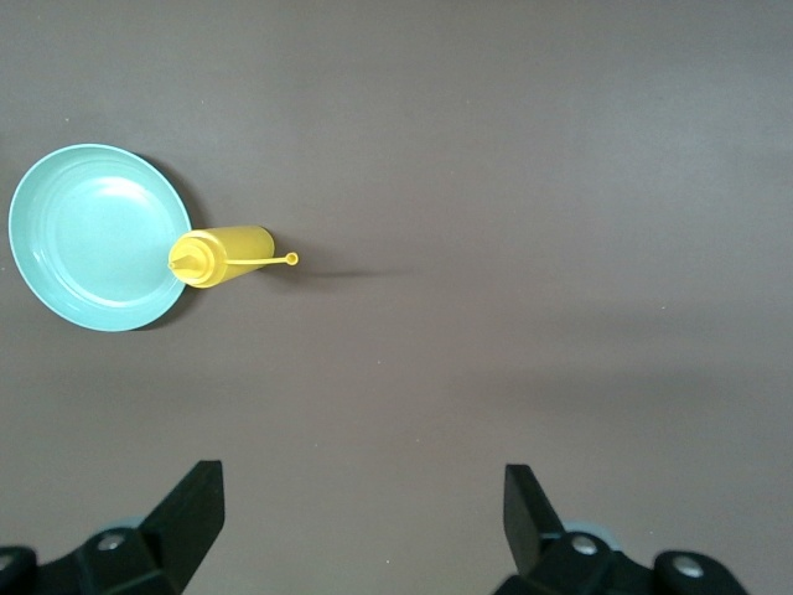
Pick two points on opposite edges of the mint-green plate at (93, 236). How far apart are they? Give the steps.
Actual span ≈ 19.8 cm
Opposite edges: (86, 328), (109, 147)
Apparent span = √((109 - 86)² + (328 - 147)²) = 182 px
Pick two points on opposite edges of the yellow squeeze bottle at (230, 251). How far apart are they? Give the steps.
Actual span ≈ 4.4 cm
Opposite edges: (224, 228), (237, 276)
Apparent span = √((237 - 224)² + (276 - 228)²) = 50 px
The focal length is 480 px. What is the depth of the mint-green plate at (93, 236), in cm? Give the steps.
Depth = focal length · actual span / apparent span = 480 · 19.8 / 182 = 52.2 cm
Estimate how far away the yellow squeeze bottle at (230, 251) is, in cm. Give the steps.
Depth = focal length · actual span / apparent span = 480 · 4.4 / 50 = 42.2 cm
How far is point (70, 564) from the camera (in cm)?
10.1
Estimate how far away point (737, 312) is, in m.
0.53
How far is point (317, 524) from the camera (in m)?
0.59
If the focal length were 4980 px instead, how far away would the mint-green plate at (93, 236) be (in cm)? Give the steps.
Depth = focal length · actual span / apparent span = 4980 · 19.8 / 182 = 541.8 cm
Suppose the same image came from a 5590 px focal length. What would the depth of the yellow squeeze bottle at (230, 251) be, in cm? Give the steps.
Depth = focal length · actual span / apparent span = 5590 · 4.4 / 50 = 491.9 cm
